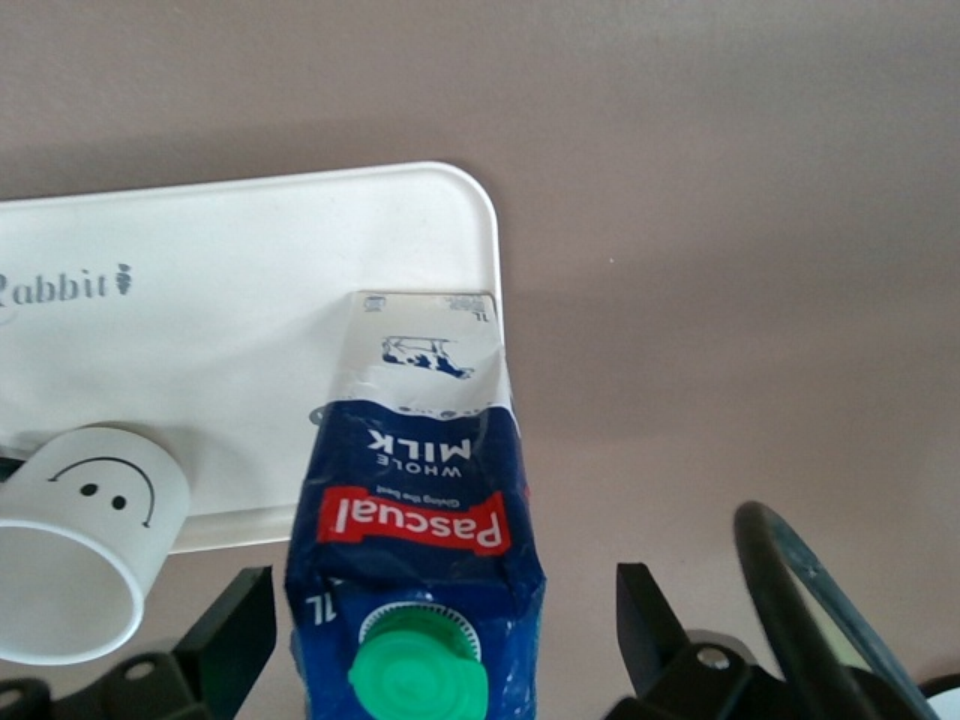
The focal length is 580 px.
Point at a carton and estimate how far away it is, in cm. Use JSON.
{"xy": [413, 495], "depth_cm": 17.2}
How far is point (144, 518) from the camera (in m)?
0.299
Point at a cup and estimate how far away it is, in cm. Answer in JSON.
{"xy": [75, 570], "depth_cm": 30.3}
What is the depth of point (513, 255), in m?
0.317
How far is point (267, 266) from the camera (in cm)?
30.2
